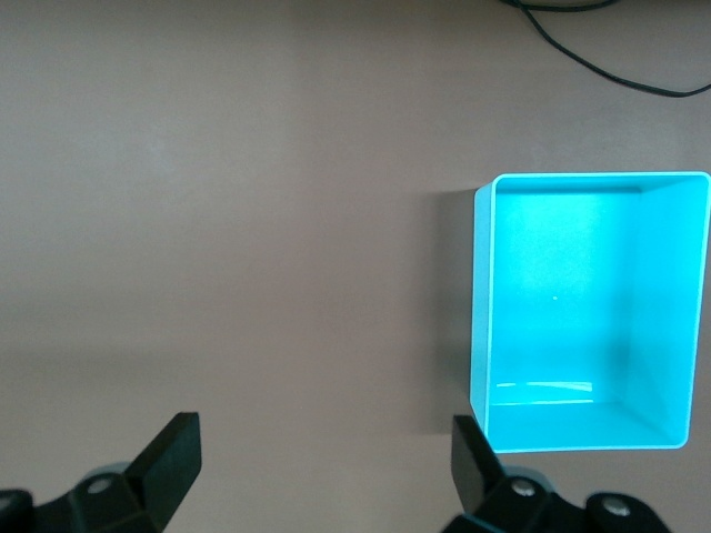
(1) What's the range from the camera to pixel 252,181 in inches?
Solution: approx. 21.6 inches
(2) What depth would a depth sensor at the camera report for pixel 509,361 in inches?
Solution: approx. 22.4 inches
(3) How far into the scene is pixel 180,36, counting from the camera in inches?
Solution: approx. 20.8 inches
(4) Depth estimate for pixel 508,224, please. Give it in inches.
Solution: approx. 21.7 inches
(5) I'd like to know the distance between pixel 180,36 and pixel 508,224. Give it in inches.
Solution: approx. 18.6 inches
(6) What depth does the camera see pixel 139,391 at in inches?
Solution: approx. 22.8 inches
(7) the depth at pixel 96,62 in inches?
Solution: approx. 20.9 inches
